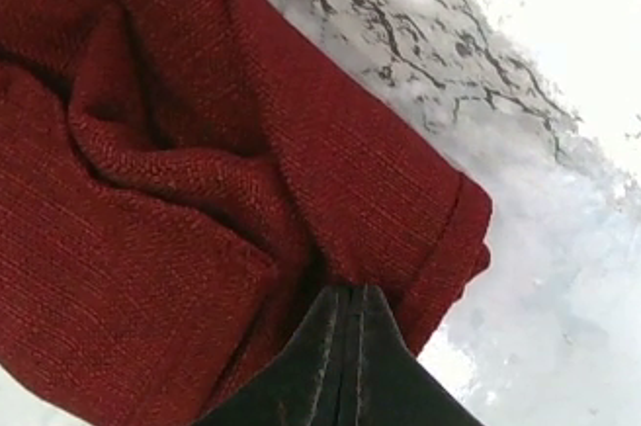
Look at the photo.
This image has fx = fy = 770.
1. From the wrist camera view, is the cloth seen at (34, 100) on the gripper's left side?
yes
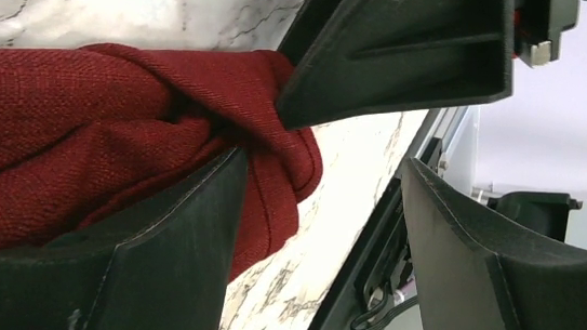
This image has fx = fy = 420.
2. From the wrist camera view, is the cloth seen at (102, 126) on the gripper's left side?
yes
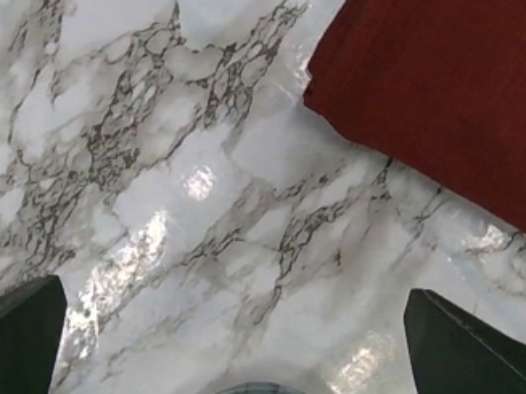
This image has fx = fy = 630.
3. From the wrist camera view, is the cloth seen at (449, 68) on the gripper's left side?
no
